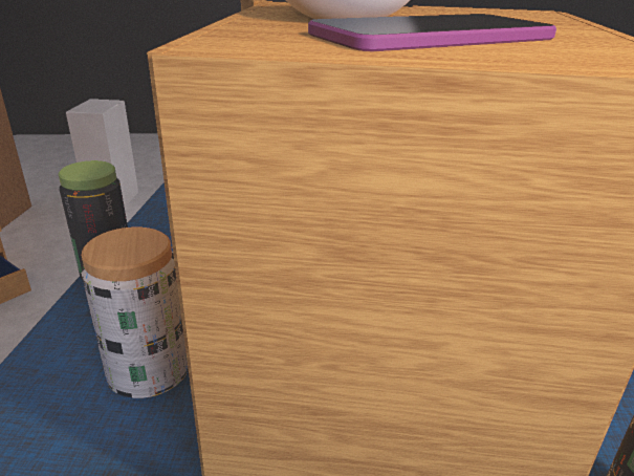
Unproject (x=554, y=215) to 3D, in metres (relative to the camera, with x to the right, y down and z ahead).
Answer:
(0.120, -0.011, 0.265)

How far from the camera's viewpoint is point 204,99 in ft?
0.844

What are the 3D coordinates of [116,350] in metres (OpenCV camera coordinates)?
(-0.183, 0.103, 0.481)

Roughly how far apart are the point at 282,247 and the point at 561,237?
0.479ft

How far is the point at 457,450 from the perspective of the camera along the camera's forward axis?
1.154 ft

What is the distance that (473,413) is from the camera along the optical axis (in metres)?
0.335

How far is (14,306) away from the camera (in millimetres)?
2030

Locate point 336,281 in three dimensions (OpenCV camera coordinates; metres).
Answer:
(0.011, 0.025, 0.299)

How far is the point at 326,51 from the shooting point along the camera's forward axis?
270 mm

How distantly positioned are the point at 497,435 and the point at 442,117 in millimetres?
215

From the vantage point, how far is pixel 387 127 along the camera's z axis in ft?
0.832

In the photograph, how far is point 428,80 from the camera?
0.792 ft

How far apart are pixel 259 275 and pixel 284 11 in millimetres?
243

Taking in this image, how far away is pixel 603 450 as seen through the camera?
473 mm

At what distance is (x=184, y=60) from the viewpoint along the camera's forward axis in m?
0.250
